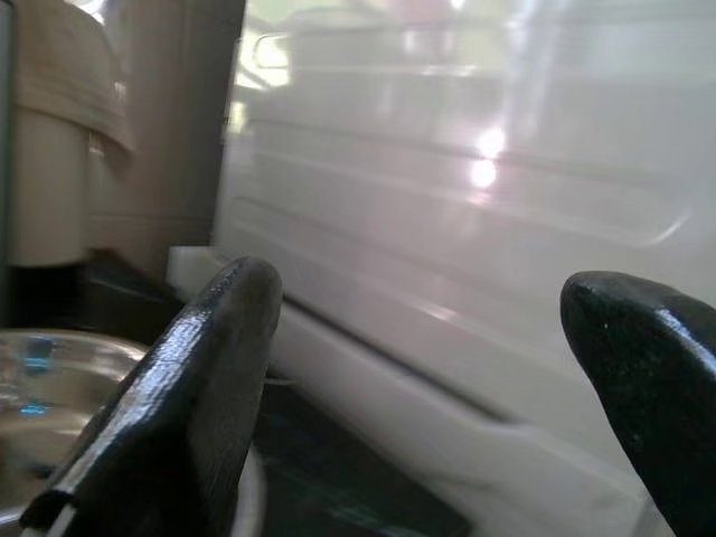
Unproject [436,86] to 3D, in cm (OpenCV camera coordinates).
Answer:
(5.1, -12.5, 32.6)

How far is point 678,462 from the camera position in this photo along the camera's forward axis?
0.07m

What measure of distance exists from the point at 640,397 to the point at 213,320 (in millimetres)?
71

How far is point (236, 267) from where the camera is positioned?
0.297 feet

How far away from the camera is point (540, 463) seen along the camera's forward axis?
278 mm

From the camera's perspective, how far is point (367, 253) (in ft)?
1.22

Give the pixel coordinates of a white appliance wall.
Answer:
(470, 169)

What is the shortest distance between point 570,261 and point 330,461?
19.7 centimetres

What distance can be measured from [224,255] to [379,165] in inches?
9.53

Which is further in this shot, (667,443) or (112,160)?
(112,160)

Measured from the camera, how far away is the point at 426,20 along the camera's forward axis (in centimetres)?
33.3

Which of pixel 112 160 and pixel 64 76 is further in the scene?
pixel 112 160

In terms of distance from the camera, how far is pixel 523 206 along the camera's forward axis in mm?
284

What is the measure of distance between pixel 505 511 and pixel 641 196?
0.21 meters

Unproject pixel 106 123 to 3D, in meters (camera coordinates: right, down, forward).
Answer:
(-0.258, -0.135, 0.442)

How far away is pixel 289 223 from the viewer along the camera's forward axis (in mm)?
435

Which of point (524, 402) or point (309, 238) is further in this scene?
point (309, 238)

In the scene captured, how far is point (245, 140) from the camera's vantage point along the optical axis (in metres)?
0.48
